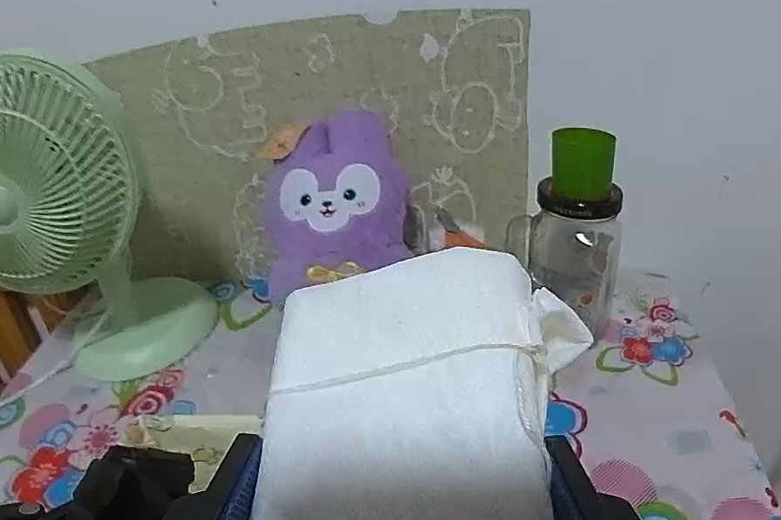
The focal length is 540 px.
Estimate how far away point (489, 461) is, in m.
0.100
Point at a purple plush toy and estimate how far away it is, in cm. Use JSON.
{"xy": [334, 197], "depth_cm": 46.2}
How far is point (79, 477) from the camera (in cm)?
37.0
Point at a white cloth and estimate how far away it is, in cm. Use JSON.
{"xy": [403, 502], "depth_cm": 9.9}
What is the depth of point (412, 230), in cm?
52.5
